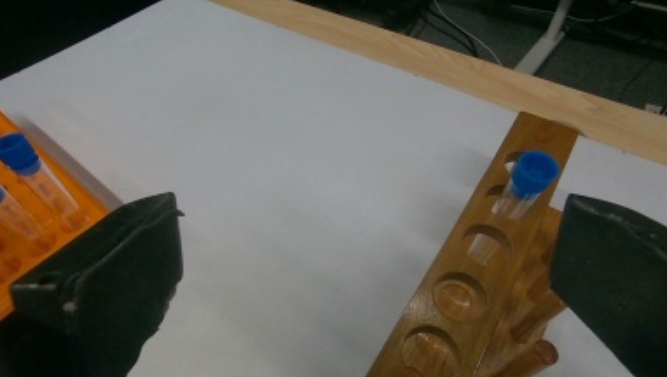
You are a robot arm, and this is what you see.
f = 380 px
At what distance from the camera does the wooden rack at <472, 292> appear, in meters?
0.169 m, roughly.
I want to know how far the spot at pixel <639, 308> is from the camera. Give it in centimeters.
I'd say 6.6 cm.
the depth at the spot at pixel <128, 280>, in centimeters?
That's 6.4 cm.
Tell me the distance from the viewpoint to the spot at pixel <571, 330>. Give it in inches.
It's 9.3 in away.
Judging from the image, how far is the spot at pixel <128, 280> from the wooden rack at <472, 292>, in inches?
~5.7 in
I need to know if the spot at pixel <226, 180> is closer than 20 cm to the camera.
no
